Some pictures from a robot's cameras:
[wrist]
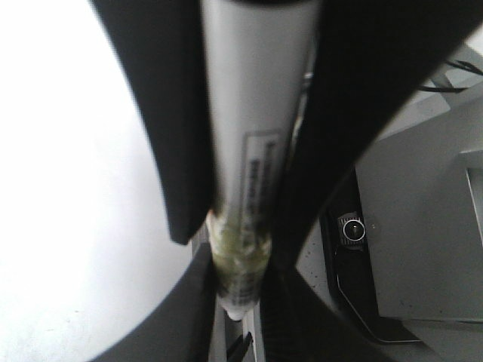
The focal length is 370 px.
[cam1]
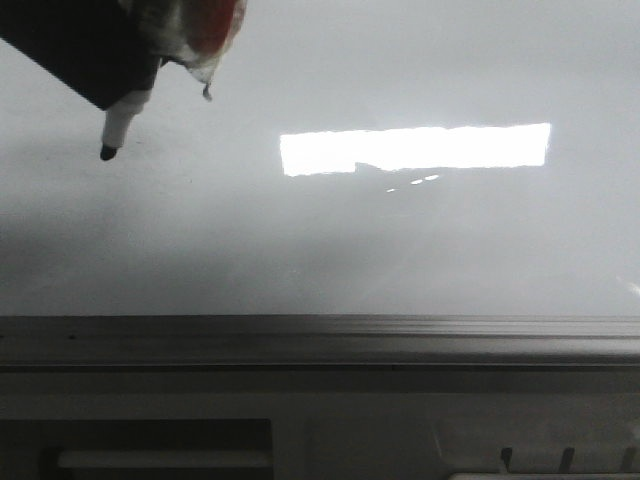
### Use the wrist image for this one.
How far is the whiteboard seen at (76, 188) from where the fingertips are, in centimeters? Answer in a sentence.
I'd put it at 13.7cm.

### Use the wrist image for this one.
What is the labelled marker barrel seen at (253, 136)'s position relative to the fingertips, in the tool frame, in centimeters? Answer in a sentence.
That's 0.2cm right, 5.5cm up and 3.8cm back.

